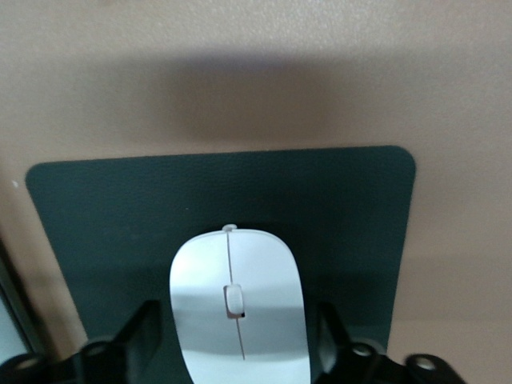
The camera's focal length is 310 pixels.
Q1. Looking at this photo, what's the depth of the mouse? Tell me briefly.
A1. Maybe 13.2 cm.

